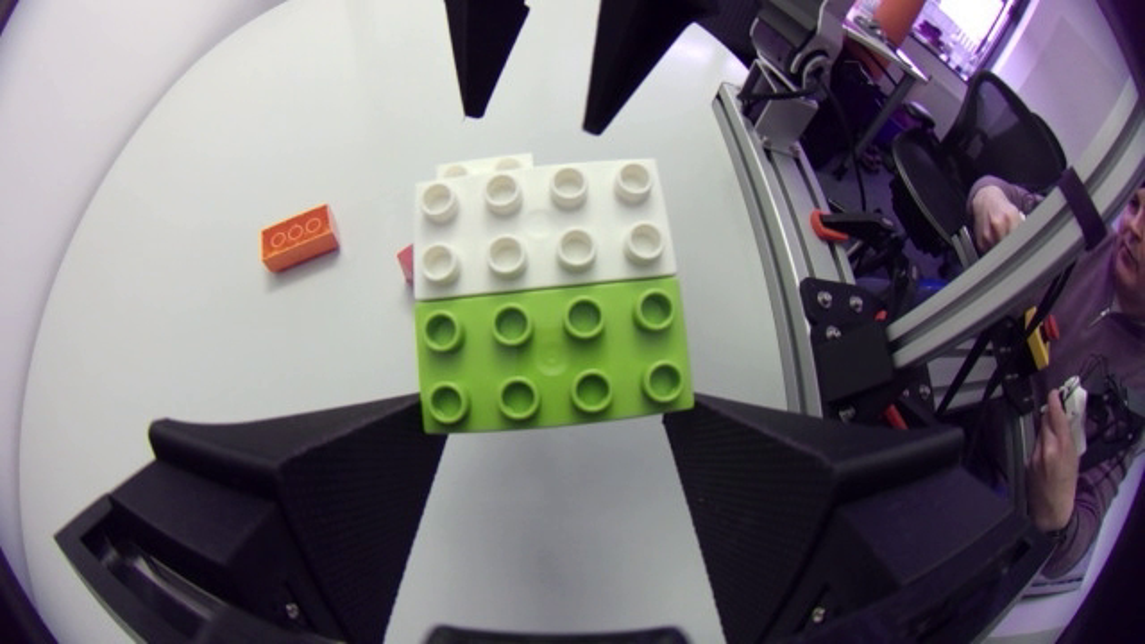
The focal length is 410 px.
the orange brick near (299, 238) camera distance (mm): 264
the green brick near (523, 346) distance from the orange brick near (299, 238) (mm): 255
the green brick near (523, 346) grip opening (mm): 33
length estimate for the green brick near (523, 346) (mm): 67
